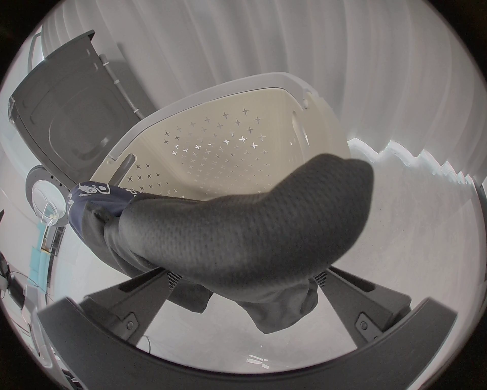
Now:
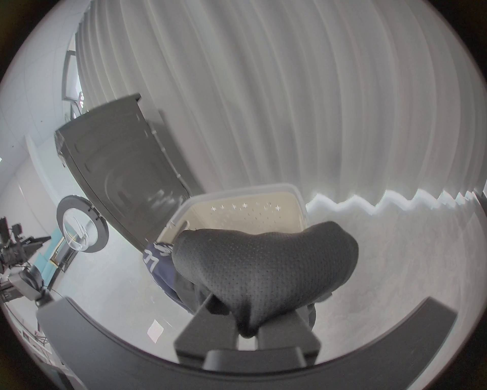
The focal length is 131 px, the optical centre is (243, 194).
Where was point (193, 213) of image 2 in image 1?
[142, 143]
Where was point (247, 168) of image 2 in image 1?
hidden
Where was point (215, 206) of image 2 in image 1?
[170, 128]
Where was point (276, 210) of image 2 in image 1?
[256, 124]
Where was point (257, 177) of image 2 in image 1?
hidden
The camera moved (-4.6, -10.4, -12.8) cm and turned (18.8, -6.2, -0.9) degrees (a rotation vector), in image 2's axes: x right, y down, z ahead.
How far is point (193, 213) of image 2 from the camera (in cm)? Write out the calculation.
Same point in image 1: (142, 143)
Lens distortion: too large to triangulate
Estimated depth ≈ 46.1 cm
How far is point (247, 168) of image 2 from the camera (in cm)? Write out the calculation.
Same point in image 1: hidden, so can't triangulate
Estimated depth ≈ 77.7 cm
